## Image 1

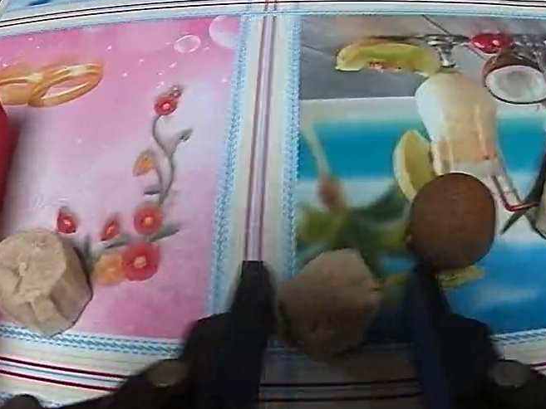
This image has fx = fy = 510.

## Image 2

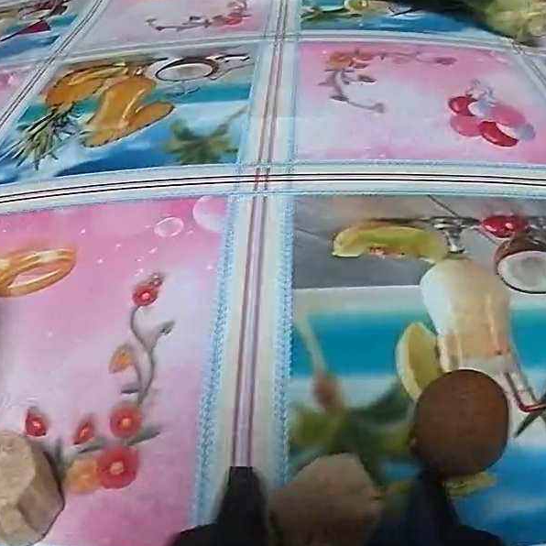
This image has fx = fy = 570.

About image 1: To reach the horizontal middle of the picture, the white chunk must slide right.
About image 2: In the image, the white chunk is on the left.
